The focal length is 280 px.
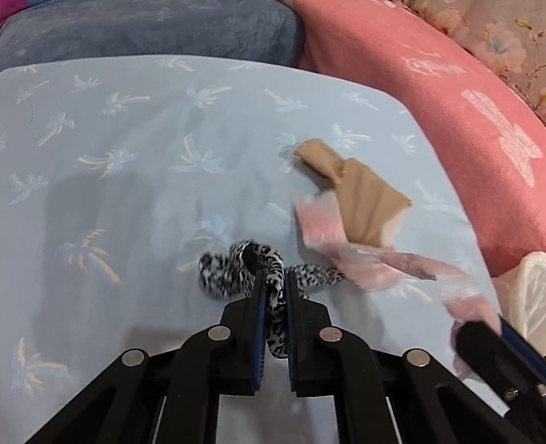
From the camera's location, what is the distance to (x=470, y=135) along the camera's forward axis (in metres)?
0.35

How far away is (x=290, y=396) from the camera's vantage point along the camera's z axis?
15.7 centimetres

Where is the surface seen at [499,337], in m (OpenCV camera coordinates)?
(0.091, 0.049, 0.079)

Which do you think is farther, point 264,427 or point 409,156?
point 409,156

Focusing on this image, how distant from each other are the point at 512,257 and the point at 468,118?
24.2cm

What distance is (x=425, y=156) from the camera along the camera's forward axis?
0.33m

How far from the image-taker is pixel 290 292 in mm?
103

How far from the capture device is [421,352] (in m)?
0.07

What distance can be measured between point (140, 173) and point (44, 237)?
9.7 centimetres

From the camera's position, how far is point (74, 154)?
20.5 centimetres

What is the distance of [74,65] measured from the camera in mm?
270

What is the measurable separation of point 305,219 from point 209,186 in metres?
0.08

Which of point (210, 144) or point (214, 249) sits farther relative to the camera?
point (210, 144)

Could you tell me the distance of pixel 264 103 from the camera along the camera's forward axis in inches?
11.51

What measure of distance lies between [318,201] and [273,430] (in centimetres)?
17.3

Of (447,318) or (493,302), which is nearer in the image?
(447,318)

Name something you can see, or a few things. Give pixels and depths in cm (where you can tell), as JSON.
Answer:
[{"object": "black-and-white leopard-print fabric strip", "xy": [227, 270]}, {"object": "blue-grey cushion", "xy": [158, 27], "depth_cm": 39.0}, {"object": "pink blanket", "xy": [479, 100], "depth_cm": 41.6}, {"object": "pale blue palm-print sheet", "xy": [89, 183], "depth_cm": 19.6}, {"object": "tan stocking-like cloth", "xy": [360, 192], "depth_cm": 22.7}]

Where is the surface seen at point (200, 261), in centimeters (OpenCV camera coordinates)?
(-4.9, 2.7, 18.5)
